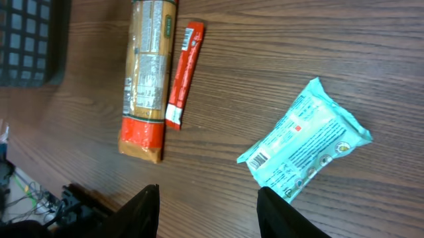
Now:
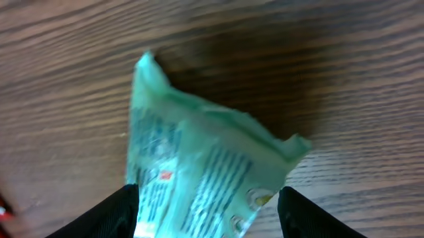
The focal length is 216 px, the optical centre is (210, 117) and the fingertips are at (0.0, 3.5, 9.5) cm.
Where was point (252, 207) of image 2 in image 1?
[337, 150]
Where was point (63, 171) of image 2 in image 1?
[229, 115]
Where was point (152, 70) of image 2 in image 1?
[317, 84]
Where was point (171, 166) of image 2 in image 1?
[303, 123]
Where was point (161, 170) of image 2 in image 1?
[298, 125]
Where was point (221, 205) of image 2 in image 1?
[318, 150]
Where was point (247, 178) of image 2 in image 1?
[340, 137]
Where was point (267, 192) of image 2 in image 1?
[347, 145]
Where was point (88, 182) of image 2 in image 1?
[239, 126]
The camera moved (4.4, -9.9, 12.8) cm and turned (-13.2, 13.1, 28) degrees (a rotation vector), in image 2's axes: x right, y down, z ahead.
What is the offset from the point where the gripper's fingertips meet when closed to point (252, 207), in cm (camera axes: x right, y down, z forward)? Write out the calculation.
Match in image 1: (337, 150)
Lens distortion: small
Corrected for the turn = (337, 150) rotated by (13.2, -13.1, -28) degrees = (270, 54)
Shift in y = 54 − 207 = -153 px
Pixels from centre = 54 − 117 = -63 px
Depth = (focal length × move down − pixels from centre × move ahead) / shift = (216 × (-9.9) − (-63) × 12.8) / (-153) = (-2138.4 − (-806.4)) / (-153) = -1332 / (-153) = 8.7 cm
Right of the camera = (x − centre x) × depth / focal length = (252 − 210) × 8.7 / 216 = 1.7 cm
Down from the camera = (y − centre y) × depth / focal length = (207 − 117) × 8.7 / 216 = 3.6 cm
From the fingertips = (right, down, depth) − fingertips = (1.7, 3.6, 8.7) − (0.0, 3.5, 9.5) = (1.7, 0.1, -0.8) cm
If I closed now, would that point be between the fingertips? yes
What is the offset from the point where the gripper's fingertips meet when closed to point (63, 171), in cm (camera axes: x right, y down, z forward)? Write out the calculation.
Match in image 1: (229, 115)
Lens distortion: small
Corrected for the turn = (229, 115) rotated by (13.2, -13.1, -28) degrees = (165, 69)
Shift in x = 165 − 63 = 102 px
Pixels from centre = 165 − 210 = -45 px
Depth = (focal length × move right − pixels from centre × move ahead) / shift = (216 × 4.4 − (-45) × 12.8) / 102 = (950.4 − (-576)) / 102 = 1526.4 / 102 = 15.0 cm
Right of the camera = (x − centre x) × depth / focal length = (63 − 210) × 15.0 / 216 = -10.2 cm
Down from the camera = (y − centre y) × depth / focal length = (171 − 117) × 15.0 / 216 = 3.8 cm
From the fingertips = (right, down, depth) − fingertips = (-10.2, 3.8, 15.0) − (0.0, 3.5, 9.5) = (-10.2, 0.3, 5.5) cm
If I closed now, would that point be between the fingertips? no
